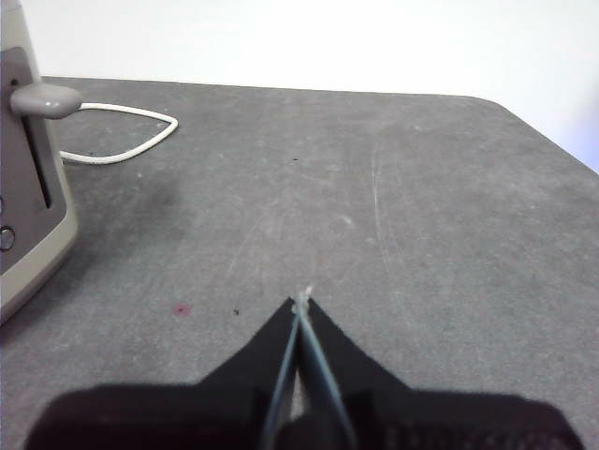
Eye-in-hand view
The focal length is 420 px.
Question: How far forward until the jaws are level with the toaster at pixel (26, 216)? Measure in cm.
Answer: 11.9

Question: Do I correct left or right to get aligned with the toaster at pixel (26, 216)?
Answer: left

